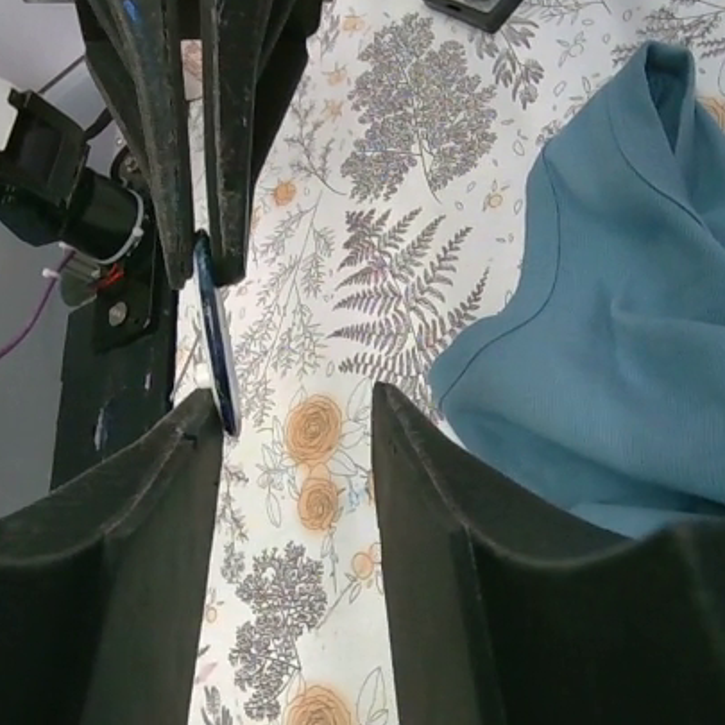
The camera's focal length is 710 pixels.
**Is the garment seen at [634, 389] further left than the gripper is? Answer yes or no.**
No

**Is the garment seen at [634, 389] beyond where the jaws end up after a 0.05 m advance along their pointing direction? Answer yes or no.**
Yes

